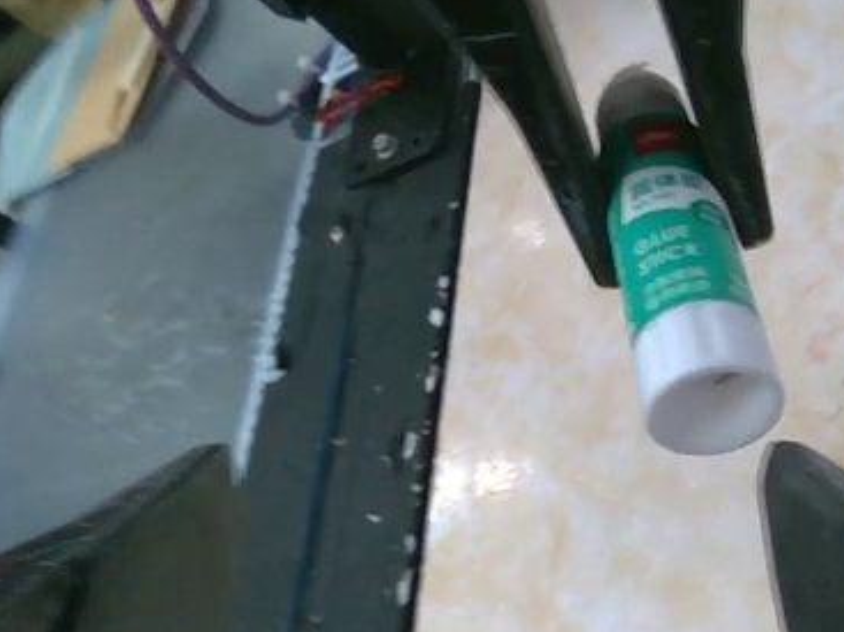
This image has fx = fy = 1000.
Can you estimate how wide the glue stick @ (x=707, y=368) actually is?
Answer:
1.8 cm
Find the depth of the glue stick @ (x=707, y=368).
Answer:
13.0 cm
